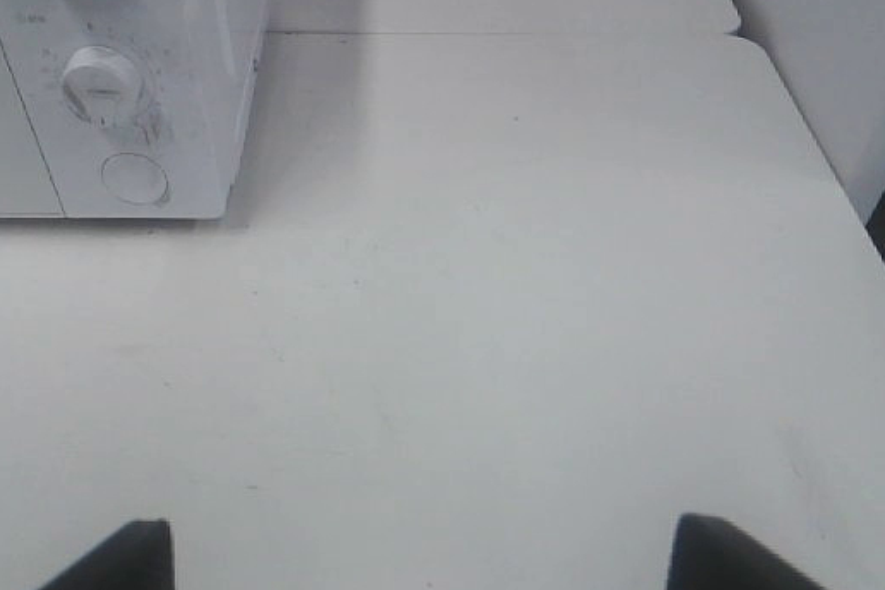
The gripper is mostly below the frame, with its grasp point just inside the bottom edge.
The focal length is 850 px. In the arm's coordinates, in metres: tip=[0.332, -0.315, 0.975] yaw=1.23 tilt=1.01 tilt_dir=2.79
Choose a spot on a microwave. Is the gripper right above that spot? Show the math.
Microwave: at (64, 90)
Spot straight below the gripper: below the image
Error right in the image ≈ -0.167 m
Error up in the image ≈ 0.316 m
Image right, in the arm's axes = (cos(yaw), sin(yaw)) = (cos(1.23), sin(1.23)) = (0.334, 0.942)
Image up, in the arm's axes = (-sin(yaw), cos(yaw)) = (-0.942, 0.334)
Move = error right × image right + error up × image up = -0.167 × (0.334, 0.942) + 0.316 × (-0.942, 0.334) = (-0.353, -0.052) m
New position = tip + move = (0.332, -0.315) + (-0.353, -0.052) = (-0.021, -0.367) m
Distance to move = √((-0.353)² + (-0.052)²) = 0.357 m
Lined up (within 0.02 m)? 0.357 ≥ 0.02, so no
